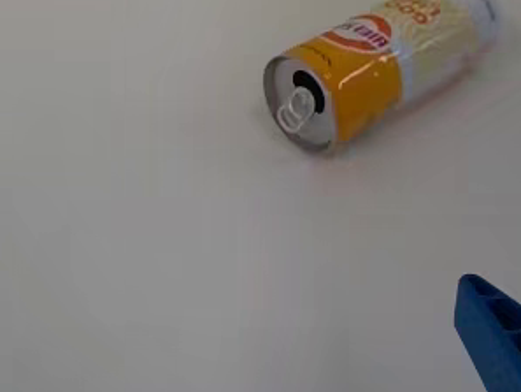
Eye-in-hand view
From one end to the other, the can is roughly 0.14 m.
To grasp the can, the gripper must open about 0.05 m.
